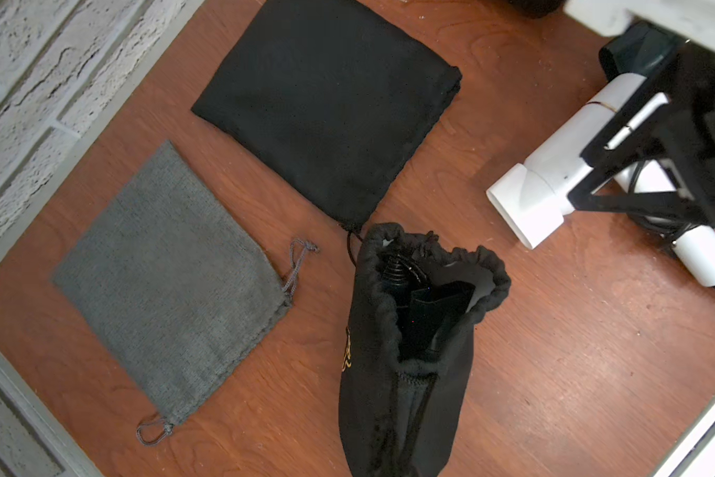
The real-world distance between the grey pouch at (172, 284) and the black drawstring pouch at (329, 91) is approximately twenty-seven centimetres.
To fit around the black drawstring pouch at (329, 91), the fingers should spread twenty-four centimetres.
